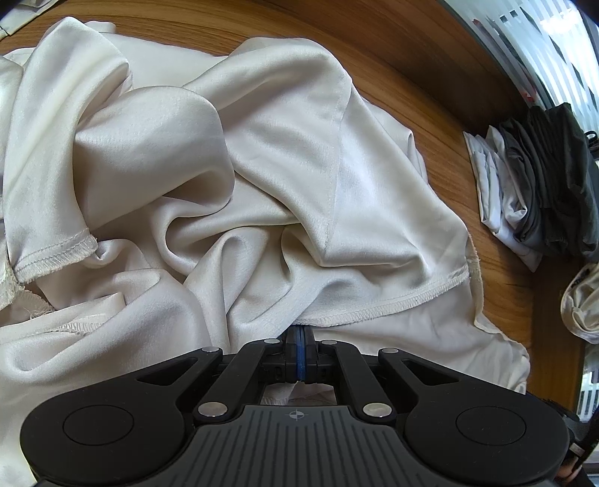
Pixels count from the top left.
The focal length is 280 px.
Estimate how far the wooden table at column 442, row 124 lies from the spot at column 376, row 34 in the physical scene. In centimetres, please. 16.9 centimetres
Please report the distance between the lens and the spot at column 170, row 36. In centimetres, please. 16.4 centimetres
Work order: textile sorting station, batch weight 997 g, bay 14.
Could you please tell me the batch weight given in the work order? 997 g
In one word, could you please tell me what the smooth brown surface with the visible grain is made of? Wood
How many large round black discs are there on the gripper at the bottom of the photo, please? Two discs
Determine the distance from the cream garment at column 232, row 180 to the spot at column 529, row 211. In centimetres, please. 40.3 centimetres
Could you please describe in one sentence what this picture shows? A black gripper is positioned over a crumpled, shiny cream cloth on a brown wooden surface, with more dark and pale fabric off to the right.
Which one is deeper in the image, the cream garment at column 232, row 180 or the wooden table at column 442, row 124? the wooden table
